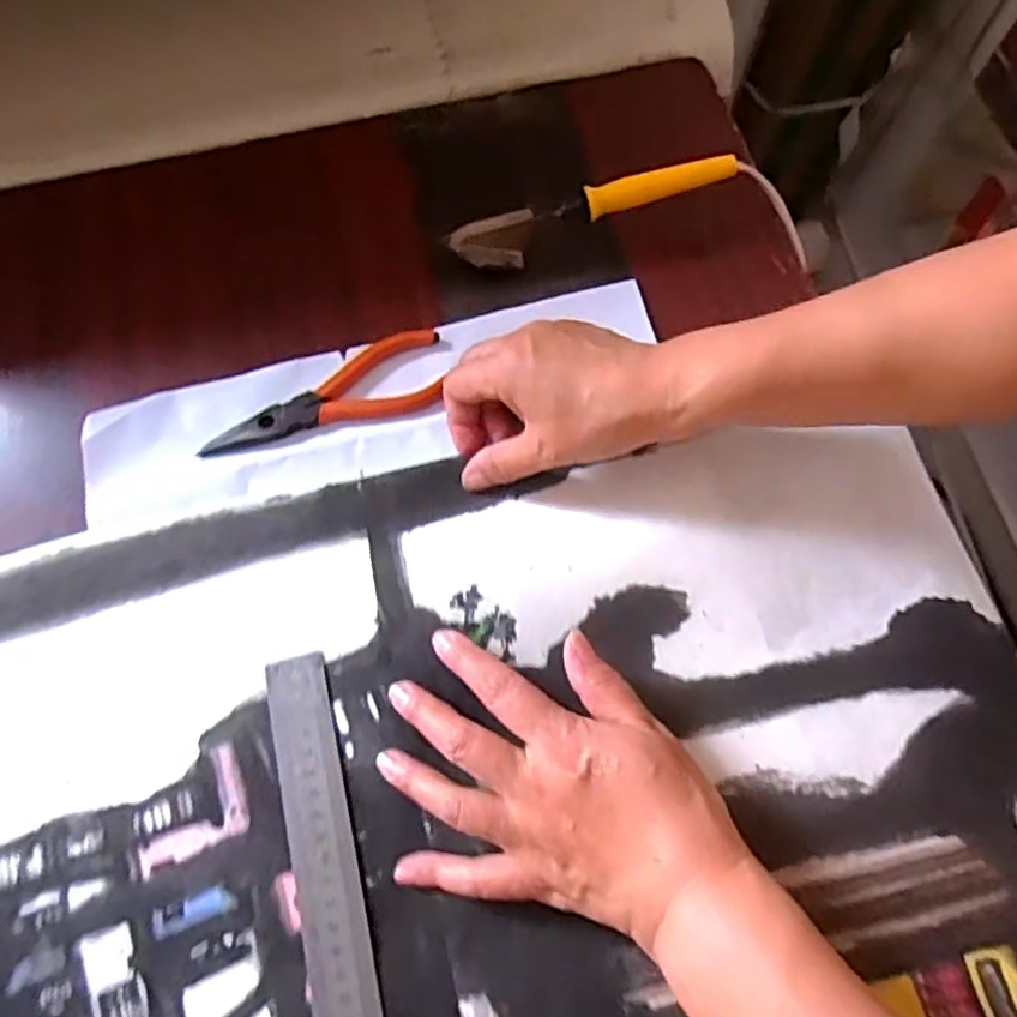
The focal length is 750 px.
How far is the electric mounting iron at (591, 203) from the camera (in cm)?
46.4
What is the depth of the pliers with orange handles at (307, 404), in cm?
44.0
